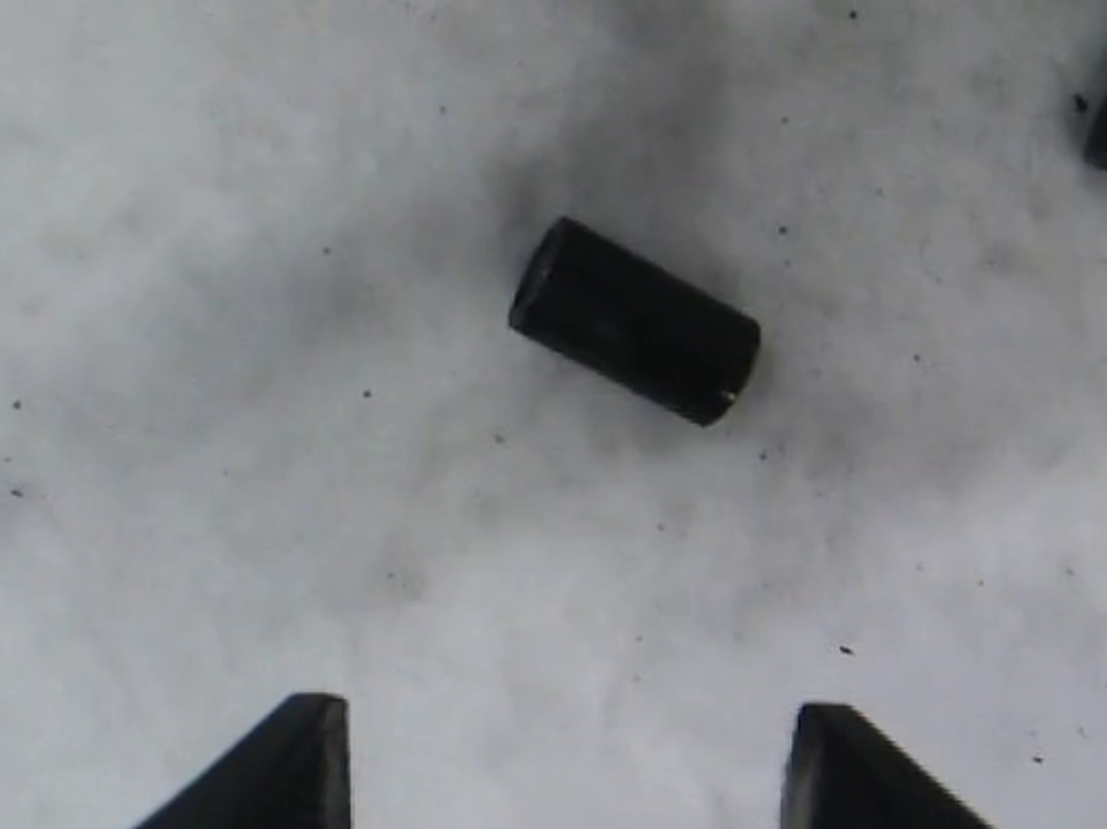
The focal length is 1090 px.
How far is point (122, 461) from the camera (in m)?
0.161
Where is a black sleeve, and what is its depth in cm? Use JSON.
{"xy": [631, 320], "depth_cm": 14.7}
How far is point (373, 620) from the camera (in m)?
0.174
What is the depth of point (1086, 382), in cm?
17.4
